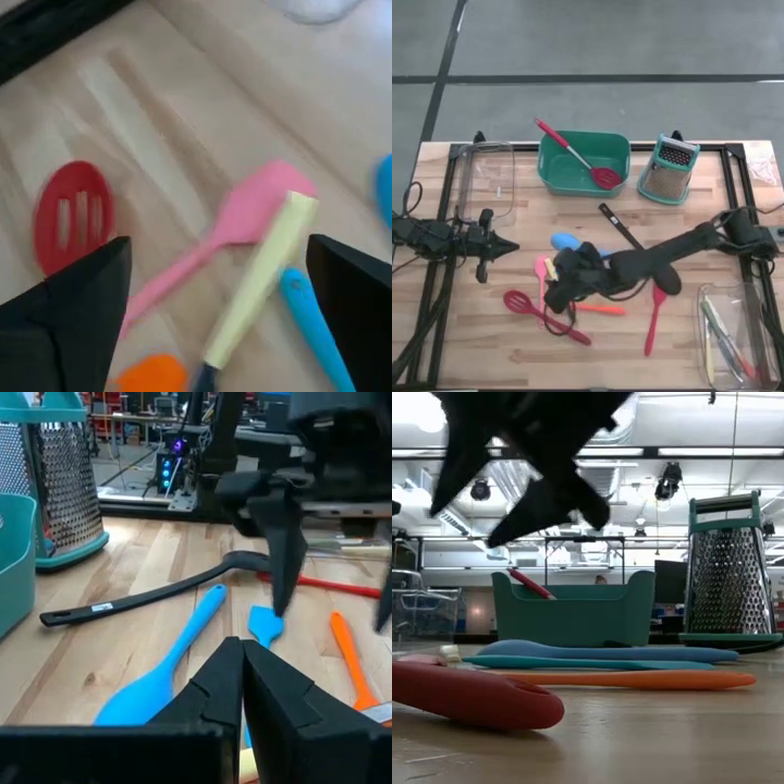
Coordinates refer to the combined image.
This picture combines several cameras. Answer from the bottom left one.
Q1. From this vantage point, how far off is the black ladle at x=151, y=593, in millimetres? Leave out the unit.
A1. 443

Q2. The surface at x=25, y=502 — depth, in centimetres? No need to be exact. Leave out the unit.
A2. 38

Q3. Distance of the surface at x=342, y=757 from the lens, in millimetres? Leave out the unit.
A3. 42

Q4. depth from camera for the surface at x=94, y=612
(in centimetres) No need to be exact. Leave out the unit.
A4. 40

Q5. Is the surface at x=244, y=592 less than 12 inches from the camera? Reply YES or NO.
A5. NO

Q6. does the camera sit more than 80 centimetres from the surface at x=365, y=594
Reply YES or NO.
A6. NO

